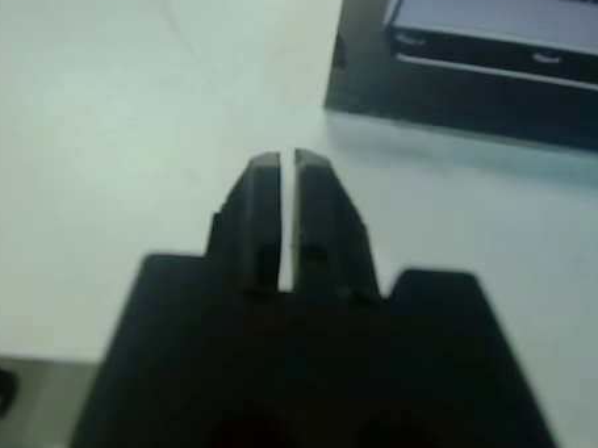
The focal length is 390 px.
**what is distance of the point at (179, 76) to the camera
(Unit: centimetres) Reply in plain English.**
Seen from the camera, the point at (179, 76) lies at a depth of 14.7 cm.

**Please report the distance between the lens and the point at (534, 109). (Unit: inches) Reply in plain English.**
The depth of the point at (534, 109) is 4.3 in.

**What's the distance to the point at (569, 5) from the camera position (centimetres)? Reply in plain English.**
The estimated depth of the point at (569, 5) from the camera is 10.1 cm.

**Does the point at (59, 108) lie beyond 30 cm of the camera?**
nope

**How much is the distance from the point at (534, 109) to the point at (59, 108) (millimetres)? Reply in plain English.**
The point at (59, 108) lies at a distance from the point at (534, 109) of about 175 mm.

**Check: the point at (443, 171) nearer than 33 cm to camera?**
yep

